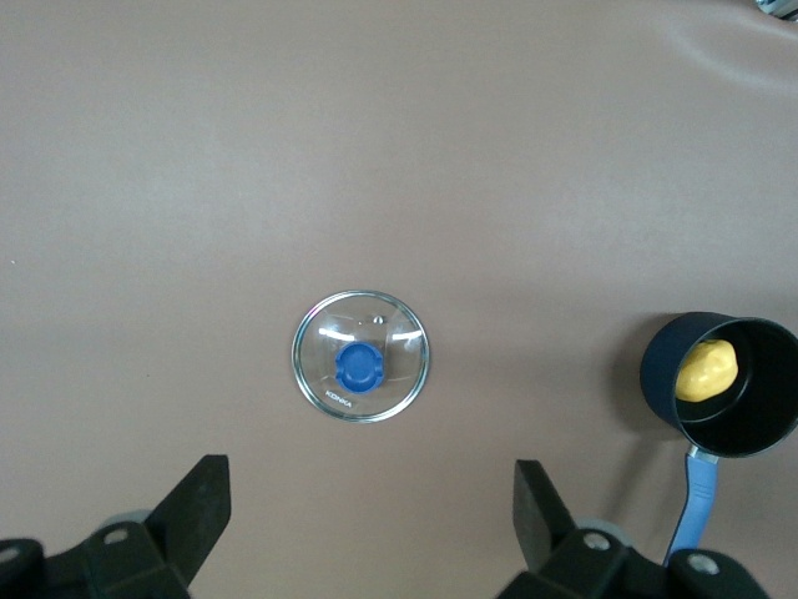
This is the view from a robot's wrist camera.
State the lateral offset of the blue knob with respect to the gripper tips.
(a) right: 1.6 inches
(b) left: 1.6 inches
(b)
How far ahead of your fingertips is the blue knob, counting only the way the gripper faces?
(a) 15.3 inches
(b) 9.0 inches
(c) 25.9 inches
(d) 43.8 inches
(a)
